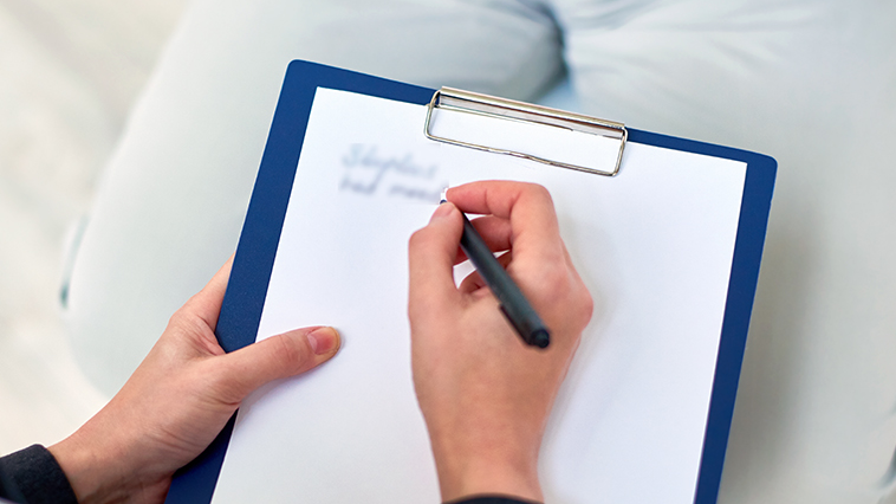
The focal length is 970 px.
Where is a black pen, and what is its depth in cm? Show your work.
Pixel: (504, 289)
Edge pixels: (461, 214), (544, 347)
Size in pixels = sqrt((544 - 461)**2 + (347 - 214)**2) = 157 px
Real size ~ 6.8 cm
Depth = focal length * real size / size in pixels = 970 * 6.8 / 157 = 42.0 cm
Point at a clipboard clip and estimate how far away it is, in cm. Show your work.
Pixel: (576, 142)
Edge pixels: (429, 104), (623, 152)
Size in pixels = sqrt((623 - 429)**2 + (152 - 104)**2) = 200 px
Real size ~ 9.8 cm
Depth = focal length * real size / size in pixels = 970 * 9.8 / 200 = 47.5 cm
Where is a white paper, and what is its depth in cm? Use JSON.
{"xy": [368, 412], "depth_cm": 44.7}
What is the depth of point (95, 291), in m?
0.552
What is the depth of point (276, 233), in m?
0.472
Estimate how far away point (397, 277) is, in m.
0.461
